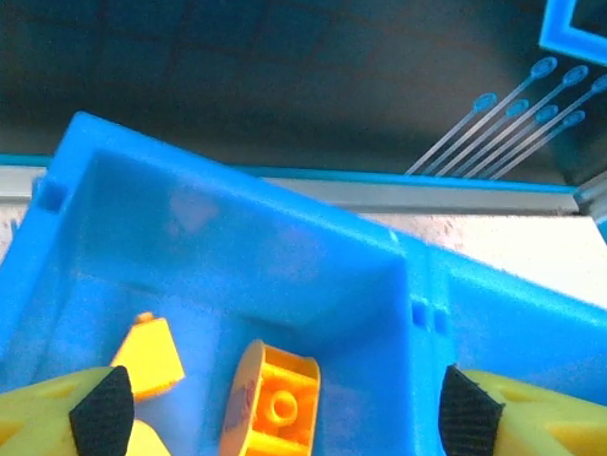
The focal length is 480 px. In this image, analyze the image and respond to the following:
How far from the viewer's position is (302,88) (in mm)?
298

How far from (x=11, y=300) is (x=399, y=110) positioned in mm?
281

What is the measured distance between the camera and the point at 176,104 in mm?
281

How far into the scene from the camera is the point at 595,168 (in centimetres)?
52.7

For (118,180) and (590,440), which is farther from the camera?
(118,180)

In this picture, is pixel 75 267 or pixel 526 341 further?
pixel 526 341

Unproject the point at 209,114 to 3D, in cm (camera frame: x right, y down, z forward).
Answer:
(-5.9, -7.2, 29.7)

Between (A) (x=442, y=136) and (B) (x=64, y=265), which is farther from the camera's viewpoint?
(A) (x=442, y=136)

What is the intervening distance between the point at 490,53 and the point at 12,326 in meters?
0.307

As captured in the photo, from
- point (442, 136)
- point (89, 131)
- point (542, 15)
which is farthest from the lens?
point (442, 136)

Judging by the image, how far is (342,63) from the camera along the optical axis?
0.286 metres

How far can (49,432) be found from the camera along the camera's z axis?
0.210 ft

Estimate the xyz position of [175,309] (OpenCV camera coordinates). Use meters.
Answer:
(-0.070, 0.044, 0.256)

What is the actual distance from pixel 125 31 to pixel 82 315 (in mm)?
143

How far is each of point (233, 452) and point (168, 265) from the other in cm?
9.0

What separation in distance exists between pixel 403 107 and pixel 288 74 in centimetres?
9.9

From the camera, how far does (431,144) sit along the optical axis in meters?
0.397

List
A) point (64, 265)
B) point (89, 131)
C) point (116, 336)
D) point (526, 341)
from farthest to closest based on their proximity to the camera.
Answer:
1. point (526, 341)
2. point (116, 336)
3. point (64, 265)
4. point (89, 131)

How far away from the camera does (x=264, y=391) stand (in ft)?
0.730

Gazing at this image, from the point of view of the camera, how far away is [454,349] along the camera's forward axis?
0.637ft

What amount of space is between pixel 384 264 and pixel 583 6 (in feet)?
0.716

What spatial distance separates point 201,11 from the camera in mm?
229

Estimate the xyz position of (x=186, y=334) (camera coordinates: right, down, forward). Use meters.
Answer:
(-0.063, 0.057, 0.254)
